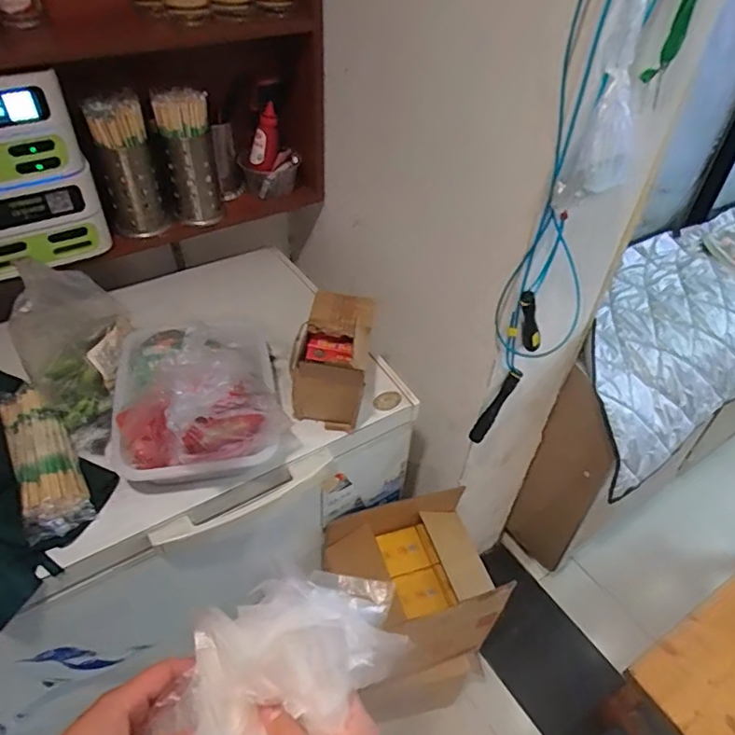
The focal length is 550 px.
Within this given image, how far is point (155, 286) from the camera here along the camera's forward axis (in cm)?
126.1

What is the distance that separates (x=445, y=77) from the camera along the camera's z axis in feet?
3.53

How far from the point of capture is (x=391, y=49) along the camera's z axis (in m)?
1.06

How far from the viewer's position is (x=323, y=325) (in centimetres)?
95.0

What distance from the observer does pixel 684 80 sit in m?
0.80

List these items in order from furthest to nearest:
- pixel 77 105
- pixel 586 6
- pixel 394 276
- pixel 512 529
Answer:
pixel 512 529
pixel 394 276
pixel 77 105
pixel 586 6

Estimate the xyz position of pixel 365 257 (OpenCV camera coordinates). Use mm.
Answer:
(-6, -259, 1301)

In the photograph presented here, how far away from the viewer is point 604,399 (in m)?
1.14

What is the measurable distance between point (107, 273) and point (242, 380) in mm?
556

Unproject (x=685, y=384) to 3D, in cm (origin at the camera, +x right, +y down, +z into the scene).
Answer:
(74.9, 4.1, 129.7)

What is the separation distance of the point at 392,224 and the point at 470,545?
74.8 centimetres

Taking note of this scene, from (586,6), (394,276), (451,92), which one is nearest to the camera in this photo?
(586,6)

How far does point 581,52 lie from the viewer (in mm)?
647

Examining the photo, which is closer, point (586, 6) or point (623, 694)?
point (586, 6)

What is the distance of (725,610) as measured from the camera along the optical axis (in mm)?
1220

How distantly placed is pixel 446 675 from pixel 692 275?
118.0 centimetres

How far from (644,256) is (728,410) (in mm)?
913

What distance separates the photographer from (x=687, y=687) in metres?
1.09

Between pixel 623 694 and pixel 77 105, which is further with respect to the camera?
pixel 623 694

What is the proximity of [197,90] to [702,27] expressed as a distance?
2.745 ft

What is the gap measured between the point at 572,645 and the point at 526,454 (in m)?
0.66

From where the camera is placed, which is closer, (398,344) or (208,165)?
(208,165)

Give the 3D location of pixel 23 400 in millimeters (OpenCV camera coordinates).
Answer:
(-566, 55, 906)
